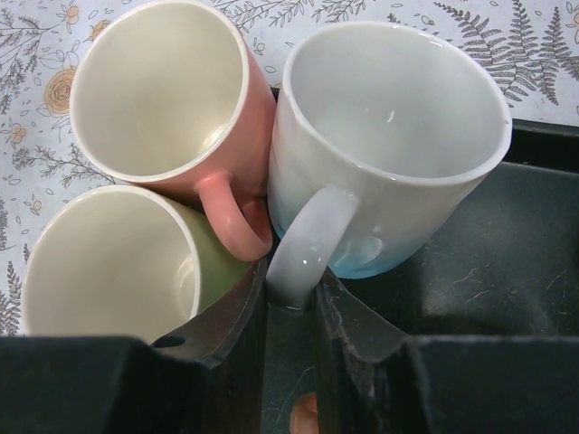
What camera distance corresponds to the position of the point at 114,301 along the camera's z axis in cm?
19.4

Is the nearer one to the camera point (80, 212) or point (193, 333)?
point (193, 333)

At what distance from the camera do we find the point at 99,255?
0.186 metres

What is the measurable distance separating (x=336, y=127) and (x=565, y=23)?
0.163 m

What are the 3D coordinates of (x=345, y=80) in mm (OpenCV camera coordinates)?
(24, -60, 173)

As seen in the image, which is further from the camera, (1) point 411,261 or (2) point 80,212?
(1) point 411,261

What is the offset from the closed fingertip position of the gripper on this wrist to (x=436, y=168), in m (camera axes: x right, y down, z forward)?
(0.065, -0.041, 0.023)

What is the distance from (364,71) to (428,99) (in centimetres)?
3.1

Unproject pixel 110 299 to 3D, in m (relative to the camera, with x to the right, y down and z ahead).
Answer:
(-0.088, 0.041, 0.192)

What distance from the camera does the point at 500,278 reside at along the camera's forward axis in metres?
0.209

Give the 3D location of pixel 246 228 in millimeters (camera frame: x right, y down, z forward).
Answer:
(-17, 5, 157)

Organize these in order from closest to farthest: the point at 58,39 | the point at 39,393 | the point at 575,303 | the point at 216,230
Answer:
1. the point at 39,393
2. the point at 216,230
3. the point at 575,303
4. the point at 58,39

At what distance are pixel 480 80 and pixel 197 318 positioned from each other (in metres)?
0.140

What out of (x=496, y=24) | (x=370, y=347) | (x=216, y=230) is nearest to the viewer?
(x=370, y=347)

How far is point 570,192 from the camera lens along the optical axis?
20.8 cm

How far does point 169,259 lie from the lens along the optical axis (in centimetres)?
23.6

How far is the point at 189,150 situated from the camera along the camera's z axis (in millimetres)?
236

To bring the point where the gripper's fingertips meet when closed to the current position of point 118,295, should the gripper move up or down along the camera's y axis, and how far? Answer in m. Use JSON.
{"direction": "down", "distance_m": 0.020}

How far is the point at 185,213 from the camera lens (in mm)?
153

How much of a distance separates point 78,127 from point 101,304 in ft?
0.270

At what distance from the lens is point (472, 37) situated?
0.239m

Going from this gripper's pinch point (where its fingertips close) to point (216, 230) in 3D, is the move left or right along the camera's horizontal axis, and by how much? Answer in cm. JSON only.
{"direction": "left", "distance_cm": 2.9}

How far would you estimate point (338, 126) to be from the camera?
183mm

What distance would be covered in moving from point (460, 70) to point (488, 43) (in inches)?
3.98

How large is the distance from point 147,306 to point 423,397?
21.1 centimetres

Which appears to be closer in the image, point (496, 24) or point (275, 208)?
point (275, 208)

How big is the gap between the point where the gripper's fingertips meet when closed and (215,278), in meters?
0.029
